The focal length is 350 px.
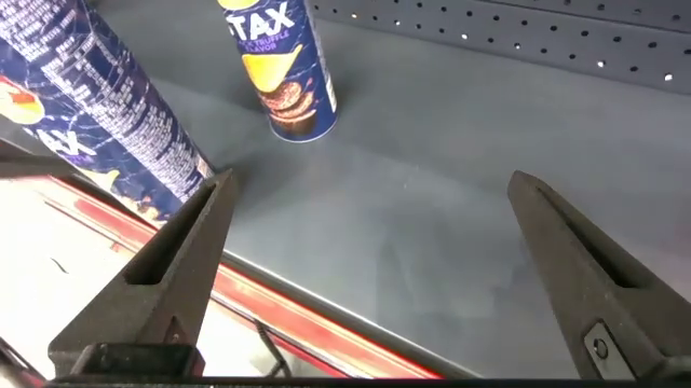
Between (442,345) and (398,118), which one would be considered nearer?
(442,345)

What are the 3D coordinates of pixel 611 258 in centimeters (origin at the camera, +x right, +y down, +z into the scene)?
(6.2, 1.5, 8.1)

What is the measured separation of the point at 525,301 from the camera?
0.230 metres

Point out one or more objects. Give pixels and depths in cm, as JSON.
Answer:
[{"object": "back can", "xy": [283, 65], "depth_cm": 24.9}]

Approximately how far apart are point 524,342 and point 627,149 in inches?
7.17

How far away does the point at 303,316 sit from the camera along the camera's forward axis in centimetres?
24.6

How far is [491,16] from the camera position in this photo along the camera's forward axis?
32.9 centimetres

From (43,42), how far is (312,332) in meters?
0.210

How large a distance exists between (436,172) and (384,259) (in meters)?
0.086

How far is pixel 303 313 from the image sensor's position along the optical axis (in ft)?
0.807

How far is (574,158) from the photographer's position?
0.917 feet

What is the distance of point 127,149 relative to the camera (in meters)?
0.186

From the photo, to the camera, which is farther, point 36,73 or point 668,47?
point 668,47

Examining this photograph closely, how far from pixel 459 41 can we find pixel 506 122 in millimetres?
113

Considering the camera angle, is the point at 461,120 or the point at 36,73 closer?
the point at 36,73

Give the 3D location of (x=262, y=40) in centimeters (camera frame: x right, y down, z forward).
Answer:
(-5.4, -10.1, 22.9)

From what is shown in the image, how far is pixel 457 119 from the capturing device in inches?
12.36

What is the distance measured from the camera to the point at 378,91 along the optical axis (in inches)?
13.54
